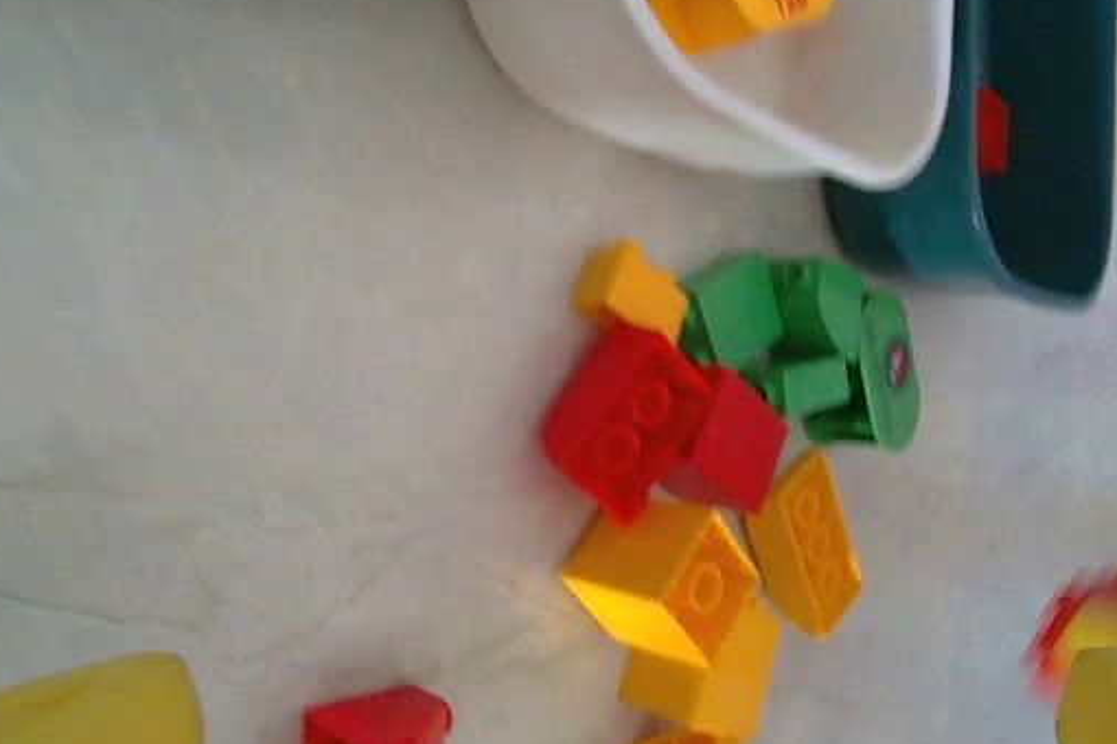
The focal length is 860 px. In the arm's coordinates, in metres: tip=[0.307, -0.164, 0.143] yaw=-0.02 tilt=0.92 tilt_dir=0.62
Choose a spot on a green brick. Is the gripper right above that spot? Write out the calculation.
Green brick: pixel (732, 327)
Where the gripper would land: (188, 561)
Gap right in the picture ≈ 0.161 m
Gap up in the picture ≈ 0.059 m
Picture right, in the arm's axes = (cos(yaw), sin(yaw)) = (cos(-0.02), sin(-0.02)) = (1.000, -0.020)
Picture up, in the arm's axes = (-sin(yaw), cos(yaw)) = (0.020, 1.000)
Move = gap right × picture right + gap up × picture up = 0.161 × (1.000, -0.020) + 0.059 × (0.020, 1.000) = (0.162, 0.056) m
New position = tip + move = (0.307, -0.164) + (0.162, 0.056) = (0.469, -0.108) m
Distance to move = √(0.162² + 0.056²) = 0.171 m
Lined up (within 0.02 m)? 0.171 ≥ 0.02, so no
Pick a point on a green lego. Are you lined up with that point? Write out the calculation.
Green lego: pixel (811, 386)
Where the gripper would land: (188, 561)
Gap right in the picture ≈ 0.184 m
Gap up in the picture ≈ 0.040 m
Picture right, in the arm's axes = (cos(yaw), sin(yaw)) = (cos(-0.02), sin(-0.02)) = (1.000, -0.020)
Picture up, in the arm's axes = (-sin(yaw), cos(yaw)) = (0.020, 1.000)
Move = gap right × picture right + gap up × picture up = 0.184 × (1.000, -0.020) + 0.040 × (0.020, 1.000) = (0.185, 0.036) m
New position = tip + move = (0.307, -0.164) + (0.185, 0.036) = (0.492, -0.128) m
Distance to move = √(0.185² + 0.036²) = 0.188 m
Lined up (within 0.02 m)? 0.188 ≥ 0.02, so no
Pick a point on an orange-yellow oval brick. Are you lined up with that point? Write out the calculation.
Orange-yellow oval brick: pixel (800, 535)
Where the gripper would land: (188, 561)
Gap right in the picture ≈ 0.196 m
Gap up in the picture ≈ -0.012 m, after correcting for the viewing angle (in raw pixels, the point is above the landing spot)
Picture right, in the arm's axes = (cos(yaw), sin(yaw)) = (cos(-0.02), sin(-0.02)) = (1.000, -0.020)
Picture up, in the arm's axes = (-sin(yaw), cos(yaw)) = (0.020, 1.000)
Move = gap right × picture right + gap up × picture up = 0.196 × (1.000, -0.020) + (-0.012) × (0.020, 1.000) = (0.196, -0.016) m
New position = tip + move = (0.307, -0.164) + (0.196, -0.016) = (0.503, -0.180) m
Distance to move = √(0.196² + (-0.016)²) = 0.197 m
Lined up (within 0.02 m)? 0.197 ≥ 0.02, so no
